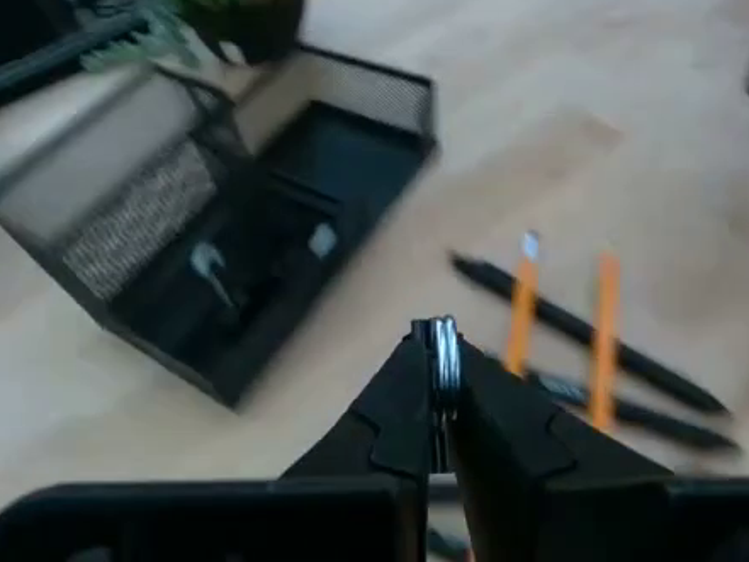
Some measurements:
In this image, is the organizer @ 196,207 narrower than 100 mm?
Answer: No
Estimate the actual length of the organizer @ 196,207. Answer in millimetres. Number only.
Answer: 208
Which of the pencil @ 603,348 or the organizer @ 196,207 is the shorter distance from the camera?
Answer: pencil
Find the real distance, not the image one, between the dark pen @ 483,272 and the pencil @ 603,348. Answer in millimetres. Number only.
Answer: 70
